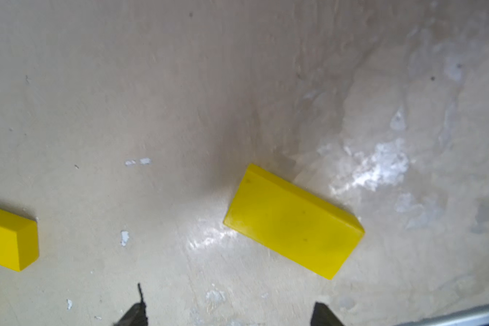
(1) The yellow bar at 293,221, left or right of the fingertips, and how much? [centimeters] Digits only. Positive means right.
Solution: 3.2
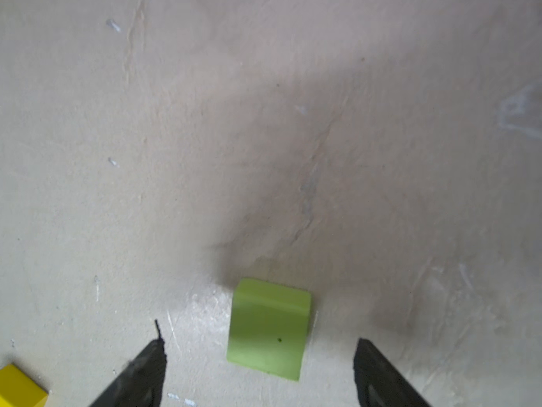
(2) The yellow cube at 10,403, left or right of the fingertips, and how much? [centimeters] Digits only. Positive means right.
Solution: -13.8
